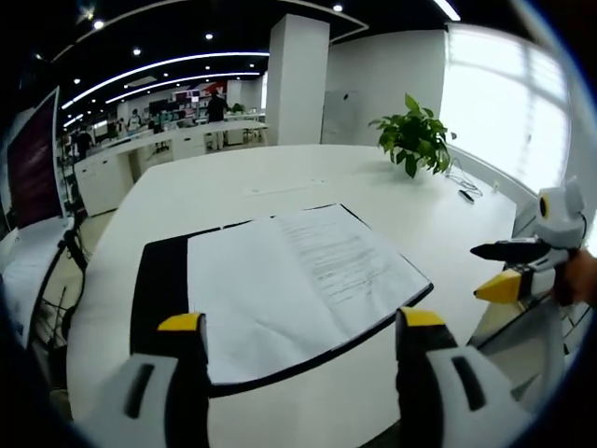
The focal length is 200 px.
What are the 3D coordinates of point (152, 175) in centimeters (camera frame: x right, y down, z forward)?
(-67.8, -22.4, 69.2)

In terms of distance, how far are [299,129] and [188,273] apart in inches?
112.99

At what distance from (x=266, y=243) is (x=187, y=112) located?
14.922ft

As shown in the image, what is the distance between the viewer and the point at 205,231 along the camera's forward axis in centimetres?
38.4

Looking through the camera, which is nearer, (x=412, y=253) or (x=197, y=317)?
(x=197, y=317)

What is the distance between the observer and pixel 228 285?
0.896 feet

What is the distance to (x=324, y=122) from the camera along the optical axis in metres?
3.50

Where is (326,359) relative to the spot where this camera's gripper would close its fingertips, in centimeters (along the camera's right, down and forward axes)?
(2.8, 10.4, 7.7)

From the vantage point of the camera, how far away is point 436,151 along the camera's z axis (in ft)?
2.07

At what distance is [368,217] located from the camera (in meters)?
0.47

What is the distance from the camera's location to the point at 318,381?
16.8 centimetres

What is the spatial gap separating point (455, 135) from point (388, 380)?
95.8 cm

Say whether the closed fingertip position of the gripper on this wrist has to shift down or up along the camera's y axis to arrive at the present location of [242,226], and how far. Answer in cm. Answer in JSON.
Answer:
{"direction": "up", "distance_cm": 5.4}

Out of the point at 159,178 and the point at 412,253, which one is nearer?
the point at 412,253

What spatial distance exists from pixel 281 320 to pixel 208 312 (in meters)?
0.10

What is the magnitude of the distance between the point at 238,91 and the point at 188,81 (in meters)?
1.85

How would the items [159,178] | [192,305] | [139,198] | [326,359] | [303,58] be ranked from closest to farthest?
[326,359], [192,305], [139,198], [159,178], [303,58]

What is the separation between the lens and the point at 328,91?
10.188 feet

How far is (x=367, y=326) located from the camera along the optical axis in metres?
0.22

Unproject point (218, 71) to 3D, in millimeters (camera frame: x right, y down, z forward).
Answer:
(-2675, -4982, 4554)

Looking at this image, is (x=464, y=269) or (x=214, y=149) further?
(x=214, y=149)

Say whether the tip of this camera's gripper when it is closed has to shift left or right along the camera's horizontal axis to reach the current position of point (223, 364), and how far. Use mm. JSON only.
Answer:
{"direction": "left", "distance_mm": 93}

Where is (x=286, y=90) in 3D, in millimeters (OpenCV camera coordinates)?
(-193, -1868, 2280)

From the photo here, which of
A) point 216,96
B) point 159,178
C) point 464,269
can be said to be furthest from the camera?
point 216,96

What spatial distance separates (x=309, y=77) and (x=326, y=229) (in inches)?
112.34

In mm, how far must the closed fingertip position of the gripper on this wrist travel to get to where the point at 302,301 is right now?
148

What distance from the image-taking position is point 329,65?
298.9 cm
